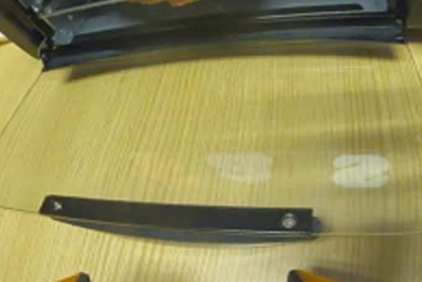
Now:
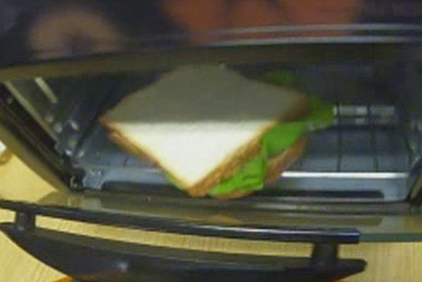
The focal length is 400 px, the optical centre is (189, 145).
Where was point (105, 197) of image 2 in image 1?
[75, 45]
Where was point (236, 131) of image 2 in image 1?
out of view
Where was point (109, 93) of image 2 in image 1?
out of view
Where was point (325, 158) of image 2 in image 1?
out of view
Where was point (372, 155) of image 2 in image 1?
out of view
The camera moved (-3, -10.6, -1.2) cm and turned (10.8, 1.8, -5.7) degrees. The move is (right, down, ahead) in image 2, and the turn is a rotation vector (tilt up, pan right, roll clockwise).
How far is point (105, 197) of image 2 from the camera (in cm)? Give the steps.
Same point in image 1: (75, 45)
Lens distortion: too large to triangulate
Depth by eye ≈ 38.7 cm
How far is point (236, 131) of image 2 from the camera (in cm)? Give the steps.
Same point in image 1: out of view, so can't triangulate
Depth by eye ≈ 29.3 cm
